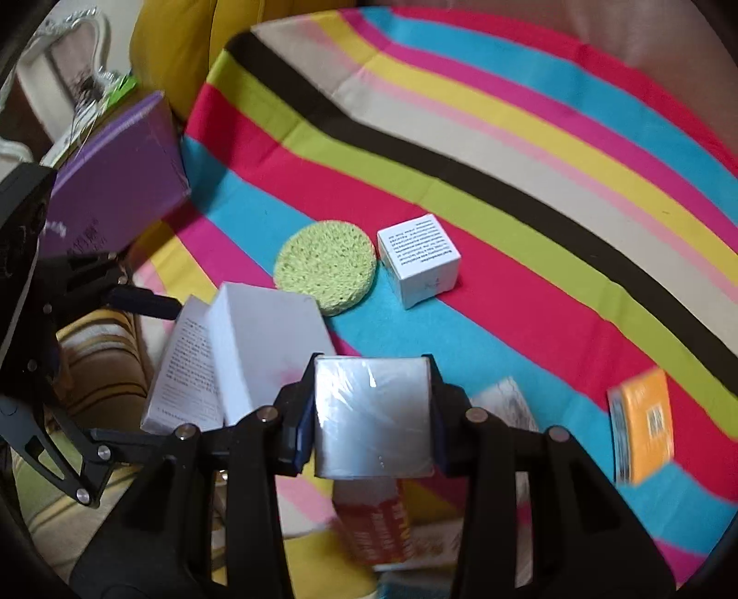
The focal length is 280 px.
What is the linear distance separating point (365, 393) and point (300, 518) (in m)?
0.138

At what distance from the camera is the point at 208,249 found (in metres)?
0.268

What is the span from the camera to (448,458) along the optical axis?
0.064 m

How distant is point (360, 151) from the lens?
312 millimetres

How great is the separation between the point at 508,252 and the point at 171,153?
0.355 metres

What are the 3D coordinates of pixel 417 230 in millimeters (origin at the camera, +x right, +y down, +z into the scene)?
(30, -41, 192)

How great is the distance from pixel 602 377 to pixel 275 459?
0.734ft

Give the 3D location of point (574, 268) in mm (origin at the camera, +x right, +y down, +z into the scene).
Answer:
(178, -19, 206)

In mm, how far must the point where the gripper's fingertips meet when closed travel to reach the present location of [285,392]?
51

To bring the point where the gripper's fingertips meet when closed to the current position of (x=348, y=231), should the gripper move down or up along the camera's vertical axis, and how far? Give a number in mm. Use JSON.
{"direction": "up", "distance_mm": 84}

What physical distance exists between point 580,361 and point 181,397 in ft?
0.858

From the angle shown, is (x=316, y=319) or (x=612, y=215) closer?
(x=316, y=319)

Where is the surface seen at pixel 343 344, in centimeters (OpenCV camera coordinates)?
(-2.2, 4.0, 20.2)

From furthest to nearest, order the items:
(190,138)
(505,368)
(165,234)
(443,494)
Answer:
1. (165,234)
2. (190,138)
3. (505,368)
4. (443,494)

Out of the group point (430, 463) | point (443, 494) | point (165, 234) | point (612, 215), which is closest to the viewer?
point (430, 463)

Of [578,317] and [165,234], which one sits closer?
[578,317]

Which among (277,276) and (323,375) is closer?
(323,375)

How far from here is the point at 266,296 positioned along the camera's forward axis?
0.161 metres

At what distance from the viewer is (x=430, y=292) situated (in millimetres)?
201

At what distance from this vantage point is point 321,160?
312mm

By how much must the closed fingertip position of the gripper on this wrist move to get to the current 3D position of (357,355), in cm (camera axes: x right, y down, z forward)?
(-1.2, 1.0, 6.7)

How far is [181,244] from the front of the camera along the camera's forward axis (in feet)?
0.918

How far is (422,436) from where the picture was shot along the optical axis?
8.2cm

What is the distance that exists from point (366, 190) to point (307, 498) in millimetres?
274

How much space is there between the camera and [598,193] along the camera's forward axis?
233 millimetres

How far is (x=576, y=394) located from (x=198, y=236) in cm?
39.7

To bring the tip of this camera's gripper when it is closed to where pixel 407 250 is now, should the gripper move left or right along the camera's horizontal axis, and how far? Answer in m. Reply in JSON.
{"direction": "right", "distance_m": 0.022}
